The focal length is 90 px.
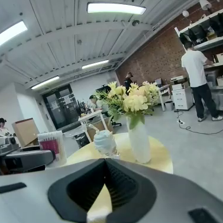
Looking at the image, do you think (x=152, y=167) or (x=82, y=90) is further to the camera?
(x=82, y=90)

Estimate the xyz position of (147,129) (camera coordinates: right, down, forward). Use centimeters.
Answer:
(86.8, 41.9, 205.0)

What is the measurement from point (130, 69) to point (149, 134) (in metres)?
3.638

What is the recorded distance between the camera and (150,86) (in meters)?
0.272

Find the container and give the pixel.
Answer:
(51, 144)

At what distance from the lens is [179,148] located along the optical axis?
3.683 ft

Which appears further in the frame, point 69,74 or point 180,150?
point 69,74

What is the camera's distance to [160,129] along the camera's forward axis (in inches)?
72.10

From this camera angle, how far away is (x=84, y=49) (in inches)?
108.71

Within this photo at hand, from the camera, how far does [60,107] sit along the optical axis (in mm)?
4320

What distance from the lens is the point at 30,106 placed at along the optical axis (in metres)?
2.905

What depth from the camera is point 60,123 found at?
170.74 inches

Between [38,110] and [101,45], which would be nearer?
[101,45]

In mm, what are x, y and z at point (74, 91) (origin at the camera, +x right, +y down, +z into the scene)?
(-1953, -1079, 4427)

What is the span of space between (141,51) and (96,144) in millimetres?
4086

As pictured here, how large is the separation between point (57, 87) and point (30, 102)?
5.523 ft

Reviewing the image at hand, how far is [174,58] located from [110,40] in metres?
2.215

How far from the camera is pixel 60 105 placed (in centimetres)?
431.4
